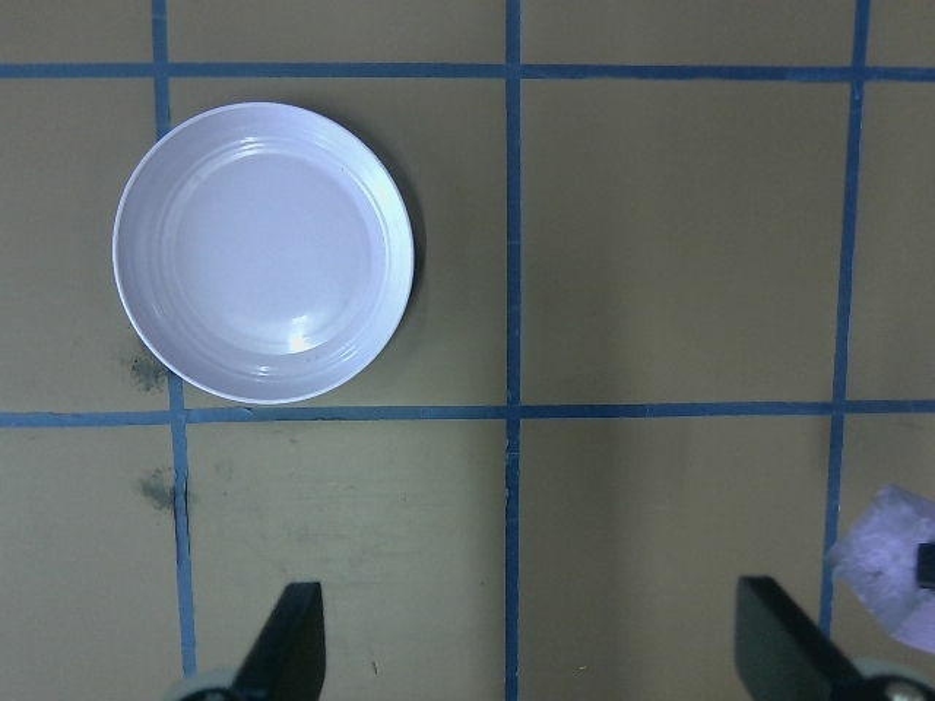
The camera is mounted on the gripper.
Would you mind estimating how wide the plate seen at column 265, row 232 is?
0.198 metres
